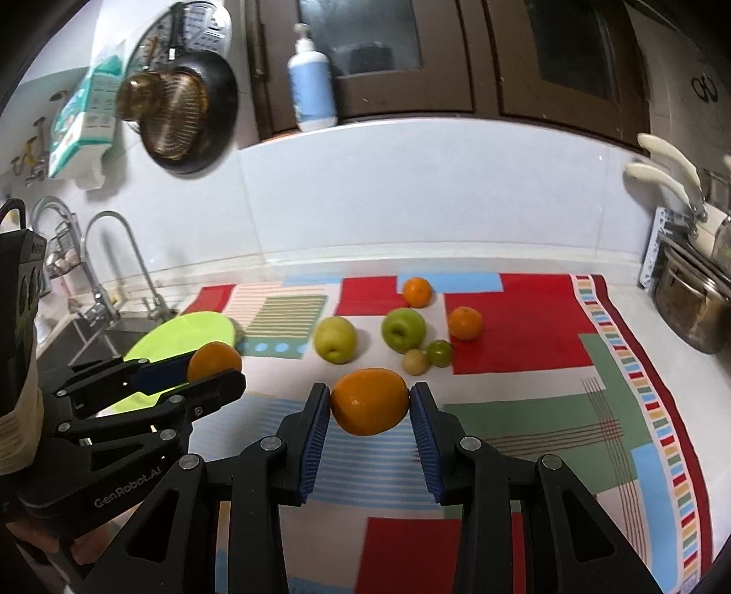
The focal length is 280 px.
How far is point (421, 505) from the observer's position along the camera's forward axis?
172 mm

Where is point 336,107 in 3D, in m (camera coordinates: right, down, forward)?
(-0.054, -0.333, 0.361)

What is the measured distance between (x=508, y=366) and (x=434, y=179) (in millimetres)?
265

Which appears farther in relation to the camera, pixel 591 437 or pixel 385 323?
pixel 385 323

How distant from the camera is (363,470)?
0.203 metres

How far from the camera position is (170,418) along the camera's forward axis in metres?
0.091

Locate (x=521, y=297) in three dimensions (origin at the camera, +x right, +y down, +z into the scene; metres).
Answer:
(0.214, -0.024, 0.357)

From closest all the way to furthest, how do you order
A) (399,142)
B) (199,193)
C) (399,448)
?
(399,448), (399,142), (199,193)

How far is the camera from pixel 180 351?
13.68 inches

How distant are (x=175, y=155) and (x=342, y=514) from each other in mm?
525

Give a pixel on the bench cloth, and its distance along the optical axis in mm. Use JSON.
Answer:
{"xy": [526, 411], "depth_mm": 223}

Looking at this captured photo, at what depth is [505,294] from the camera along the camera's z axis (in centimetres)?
36.8

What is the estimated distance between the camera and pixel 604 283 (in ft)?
1.119

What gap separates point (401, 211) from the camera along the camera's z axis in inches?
15.44

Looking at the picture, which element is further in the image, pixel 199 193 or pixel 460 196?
pixel 199 193

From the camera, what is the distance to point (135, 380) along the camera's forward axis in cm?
11.7

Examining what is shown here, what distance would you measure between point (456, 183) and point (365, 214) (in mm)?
142

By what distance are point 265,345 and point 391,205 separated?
26.3cm
